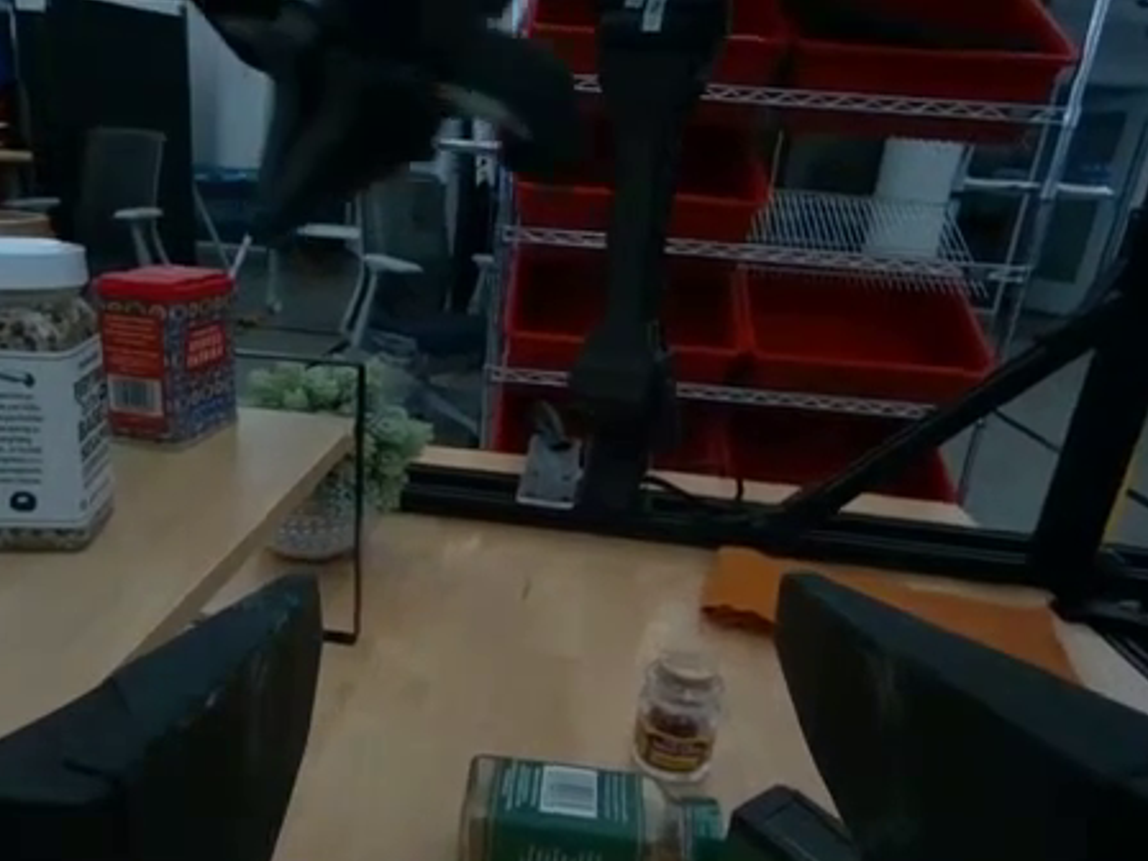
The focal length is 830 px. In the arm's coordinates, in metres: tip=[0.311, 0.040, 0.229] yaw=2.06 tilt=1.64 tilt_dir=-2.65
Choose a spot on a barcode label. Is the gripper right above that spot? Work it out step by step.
Barcode label: pixel (565, 780)
Where the gripper would land: below the picture
Error right in the picture ~ 0.041 m
Error up in the picture ~ 0.203 m
Picture right, in the arm's axes = (cos(yaw), sin(yaw)) = (cos(2.06), sin(2.06)) = (-0.470, 0.883)
Picture up, in the arm's axes = (-sin(yaw), cos(yaw)) = (-0.883, -0.470)
Move = error right * picture right + error up * picture up = 0.041 * (-0.470, 0.883) + 0.203 * (-0.883, -0.470) = (-0.199, -0.059) m
Goal = tip + move = (0.311, 0.040) + (-0.199, -0.059) = (0.112, -0.019) m
Distance to move = sqrt((-0.199)**2 + (-0.059)**2) = 0.208 m
Lined up (within 0.02 m)? 0.208 >= 0.02, so no
